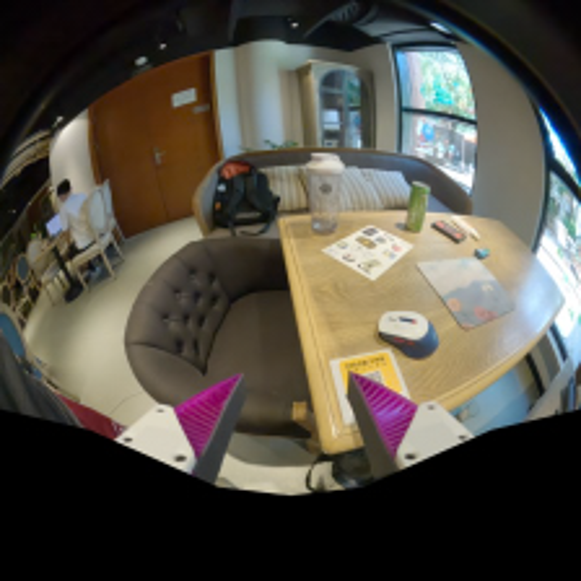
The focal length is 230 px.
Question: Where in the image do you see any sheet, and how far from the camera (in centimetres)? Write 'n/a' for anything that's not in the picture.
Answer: column 481, row 294, 38.9 centimeters

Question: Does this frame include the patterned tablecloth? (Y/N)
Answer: N

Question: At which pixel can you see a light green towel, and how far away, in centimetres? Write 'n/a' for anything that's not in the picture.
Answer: n/a

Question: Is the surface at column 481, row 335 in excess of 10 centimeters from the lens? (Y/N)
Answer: Y

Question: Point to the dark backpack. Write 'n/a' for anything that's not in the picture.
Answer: column 247, row 195

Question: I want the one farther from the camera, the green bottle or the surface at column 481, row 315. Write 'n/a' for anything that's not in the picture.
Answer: The green bottle

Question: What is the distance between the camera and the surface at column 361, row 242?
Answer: About 56.4 centimeters

